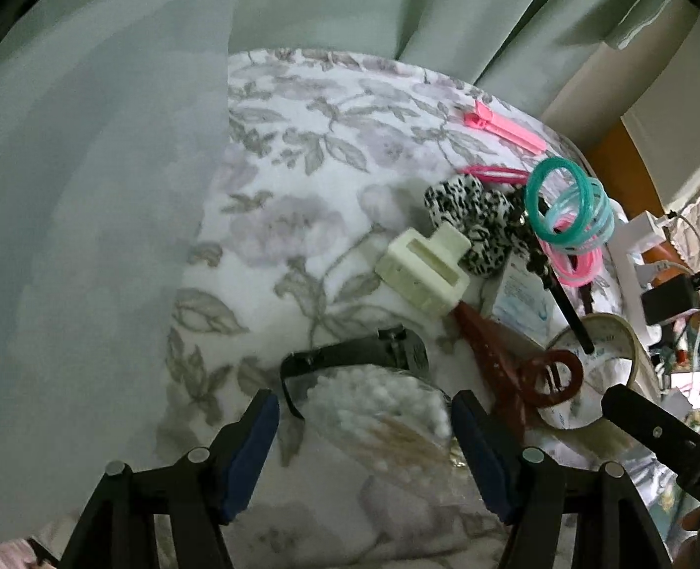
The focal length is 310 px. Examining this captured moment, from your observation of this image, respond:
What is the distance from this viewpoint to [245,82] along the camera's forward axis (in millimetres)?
273

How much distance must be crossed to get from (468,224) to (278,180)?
13.9 cm

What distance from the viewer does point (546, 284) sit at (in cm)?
15.3

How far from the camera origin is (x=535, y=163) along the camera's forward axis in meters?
0.300

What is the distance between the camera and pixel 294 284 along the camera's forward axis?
0.598 feet

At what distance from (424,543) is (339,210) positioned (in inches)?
8.81

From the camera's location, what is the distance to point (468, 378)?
0.570ft

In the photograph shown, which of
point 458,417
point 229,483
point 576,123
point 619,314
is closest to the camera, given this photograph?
point 229,483

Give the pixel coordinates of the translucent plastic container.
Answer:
(91, 199)

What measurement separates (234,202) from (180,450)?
165mm

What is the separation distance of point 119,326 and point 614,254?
470 mm

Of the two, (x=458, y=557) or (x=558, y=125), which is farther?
(x=558, y=125)

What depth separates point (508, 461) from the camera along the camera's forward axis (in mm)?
63

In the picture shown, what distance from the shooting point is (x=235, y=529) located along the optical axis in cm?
11.6

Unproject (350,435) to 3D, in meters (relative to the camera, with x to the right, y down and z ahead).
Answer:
(0.000, 0.057, 0.105)

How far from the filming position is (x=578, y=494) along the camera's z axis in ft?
0.154

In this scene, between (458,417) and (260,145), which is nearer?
(458,417)

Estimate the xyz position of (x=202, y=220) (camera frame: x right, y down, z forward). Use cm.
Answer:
(-10.3, -4.7, 19.2)
